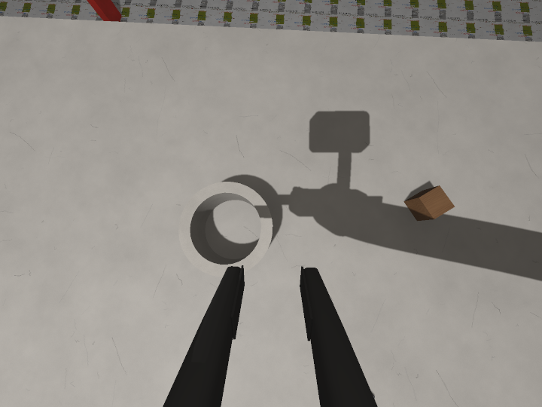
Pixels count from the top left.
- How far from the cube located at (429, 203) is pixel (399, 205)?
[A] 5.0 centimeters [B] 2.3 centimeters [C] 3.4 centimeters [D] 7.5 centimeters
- [C] 3.4 centimeters
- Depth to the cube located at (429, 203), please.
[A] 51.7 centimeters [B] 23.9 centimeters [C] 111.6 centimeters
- [B] 23.9 centimeters
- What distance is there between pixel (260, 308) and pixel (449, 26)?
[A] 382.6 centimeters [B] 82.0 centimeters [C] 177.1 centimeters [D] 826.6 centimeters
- [C] 177.1 centimeters
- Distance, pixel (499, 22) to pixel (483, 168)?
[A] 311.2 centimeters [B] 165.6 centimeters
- [B] 165.6 centimeters
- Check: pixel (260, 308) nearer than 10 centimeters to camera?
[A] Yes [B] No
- [B] No
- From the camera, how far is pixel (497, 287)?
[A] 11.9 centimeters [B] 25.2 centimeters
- [B] 25.2 centimeters
